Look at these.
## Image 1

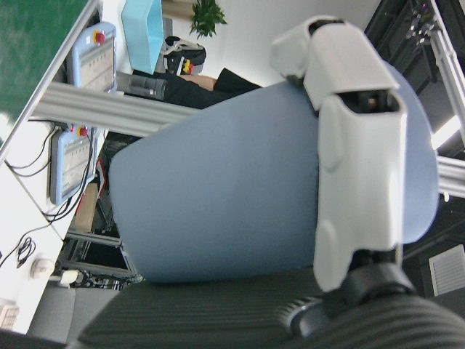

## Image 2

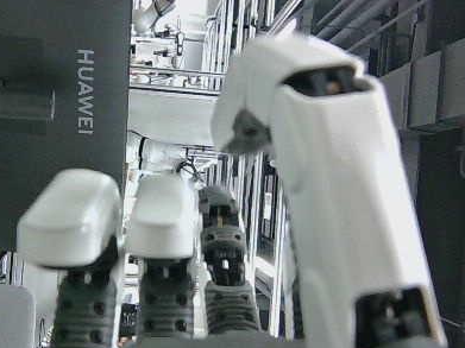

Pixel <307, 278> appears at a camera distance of 9.7 cm.
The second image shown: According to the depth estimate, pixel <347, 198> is 9.4 cm from the camera.
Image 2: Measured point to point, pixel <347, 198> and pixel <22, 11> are 60.8 cm apart.
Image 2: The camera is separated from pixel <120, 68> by 64.1 cm.
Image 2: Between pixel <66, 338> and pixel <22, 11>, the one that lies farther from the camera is pixel <22, 11>.
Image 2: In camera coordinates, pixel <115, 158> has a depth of 69.8 cm.
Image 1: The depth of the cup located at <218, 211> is 9.9 cm.
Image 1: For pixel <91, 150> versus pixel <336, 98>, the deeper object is pixel <91, 150>.
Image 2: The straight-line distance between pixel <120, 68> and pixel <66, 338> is 52.3 cm.
